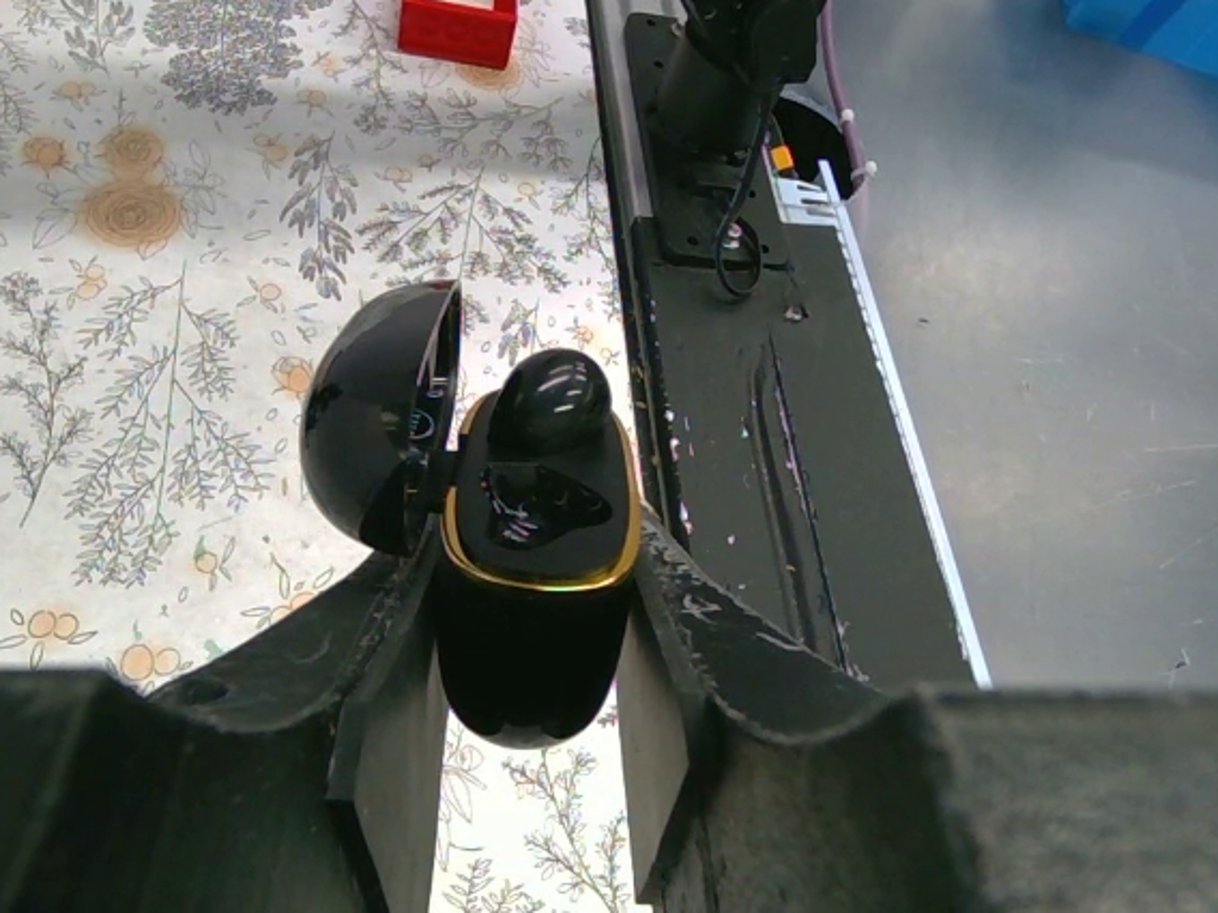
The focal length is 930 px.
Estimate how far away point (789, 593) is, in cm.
39.4
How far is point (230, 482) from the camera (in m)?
0.37
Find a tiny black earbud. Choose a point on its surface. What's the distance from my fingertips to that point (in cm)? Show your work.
Where the fingertips would meet: at (532, 523), depth ≈ 14.9 cm
Tiny black earbud: at (551, 417), depth ≈ 11.8 cm
Forward = object depth - fingertip depth = 11.8 - 14.9 = -3.1 cm
Right of the fingertips ≈ 0.3 cm
Down from the fingertips ≈ -1.7 cm
Distance = √(forward² + right² + down²) = √((-3.1)² + 0.3² + (-1.7)²) = 3.5 cm
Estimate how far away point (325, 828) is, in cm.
6.2
